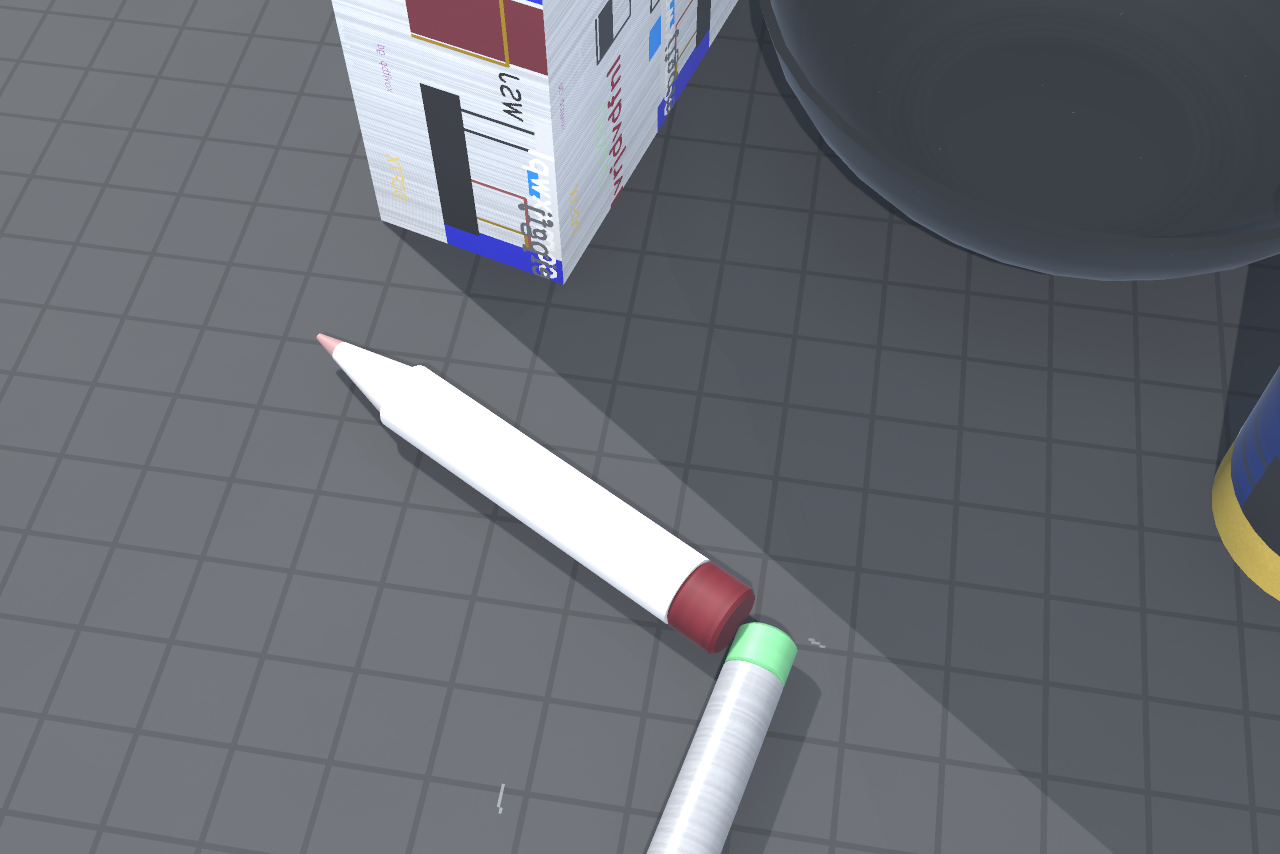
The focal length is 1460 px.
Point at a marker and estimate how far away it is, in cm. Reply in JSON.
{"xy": [552, 498], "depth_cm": 35.5}
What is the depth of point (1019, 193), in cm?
42.8
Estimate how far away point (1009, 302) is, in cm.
41.0
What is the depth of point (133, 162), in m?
0.441
